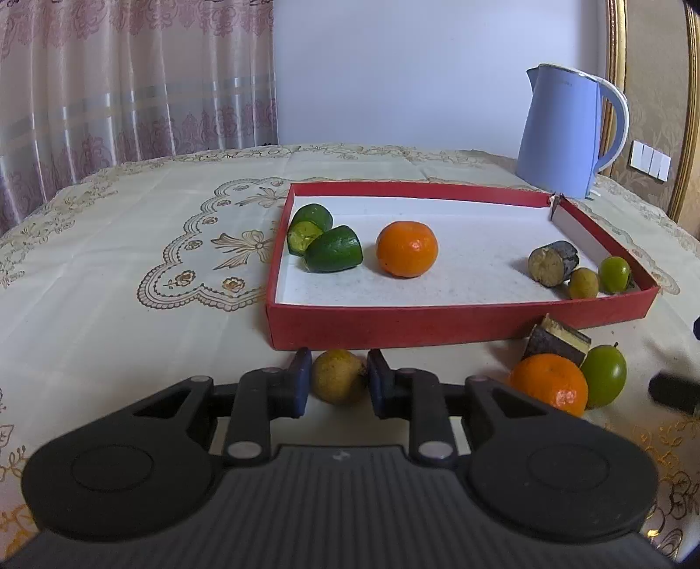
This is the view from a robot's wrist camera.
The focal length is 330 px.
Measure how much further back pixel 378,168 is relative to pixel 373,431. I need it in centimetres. 34.7
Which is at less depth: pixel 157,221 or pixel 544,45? pixel 157,221
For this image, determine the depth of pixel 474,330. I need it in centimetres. 17.3
